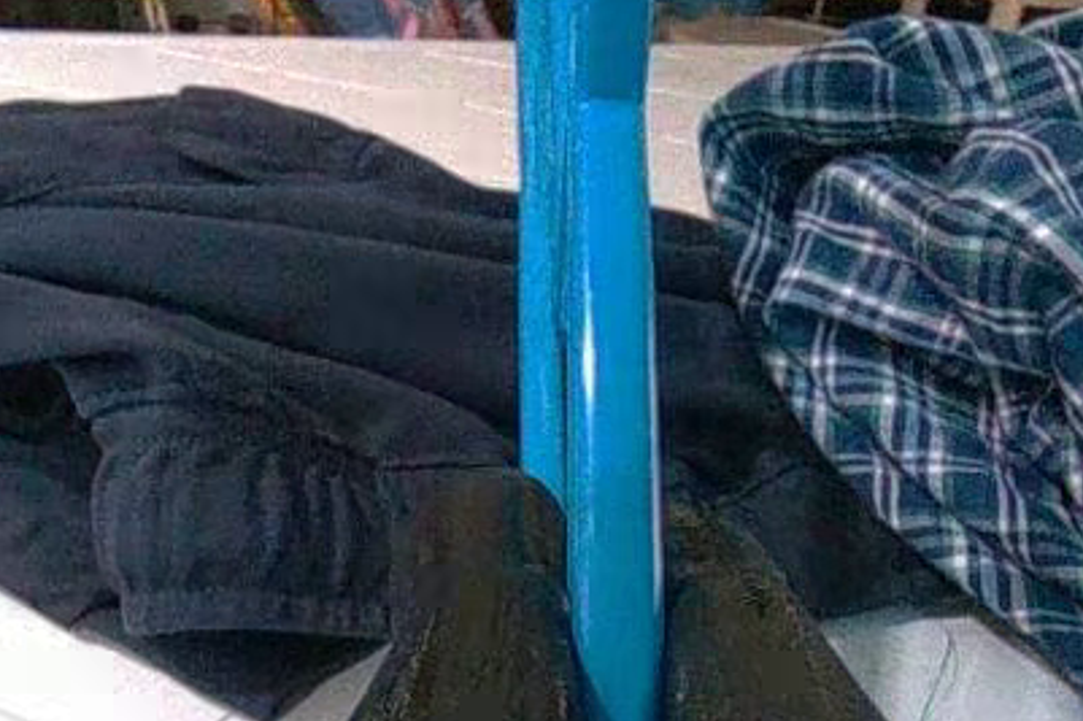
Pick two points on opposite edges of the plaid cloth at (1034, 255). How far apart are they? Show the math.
True span ≈ 13.6 cm
Edges: (1034, 28), (1034, 644)
Apparent span = 644 - 28 = 616 px
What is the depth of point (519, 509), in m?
0.084
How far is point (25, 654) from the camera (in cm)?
21.5
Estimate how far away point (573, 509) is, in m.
0.077
